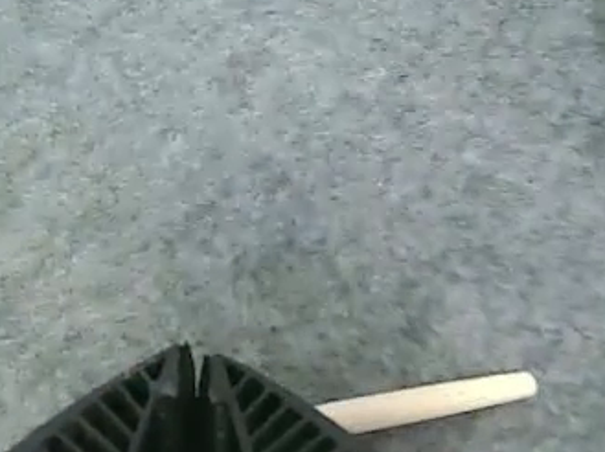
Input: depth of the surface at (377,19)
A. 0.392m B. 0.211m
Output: B
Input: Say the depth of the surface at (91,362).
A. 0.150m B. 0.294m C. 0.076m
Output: A
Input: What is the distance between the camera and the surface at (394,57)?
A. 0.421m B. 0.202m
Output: B
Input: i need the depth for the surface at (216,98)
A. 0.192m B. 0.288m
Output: A
